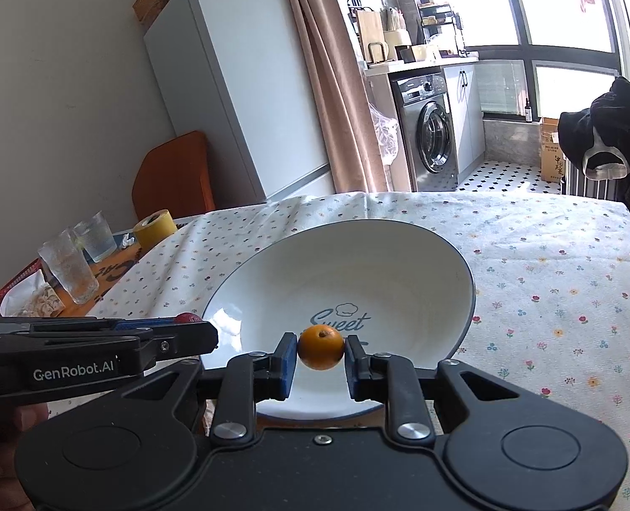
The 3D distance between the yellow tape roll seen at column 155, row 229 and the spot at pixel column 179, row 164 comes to 0.69 m.
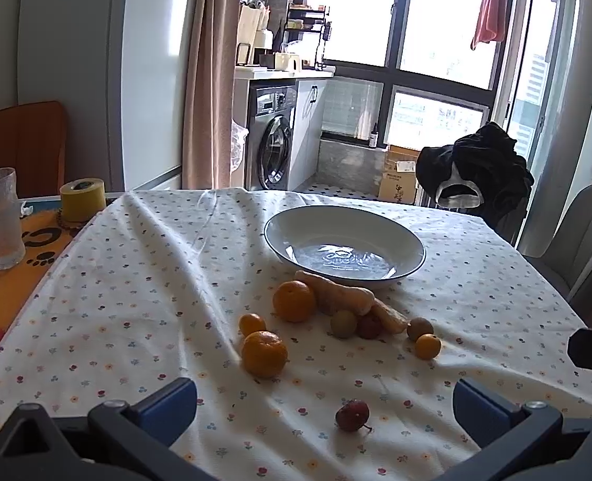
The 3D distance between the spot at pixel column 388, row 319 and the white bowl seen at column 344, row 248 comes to 0.18 m.
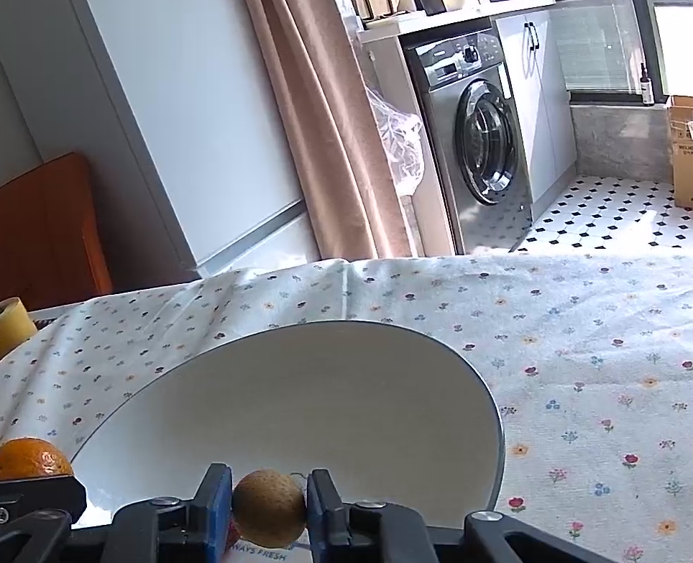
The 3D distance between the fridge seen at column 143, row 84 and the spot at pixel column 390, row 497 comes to 0.92 m.
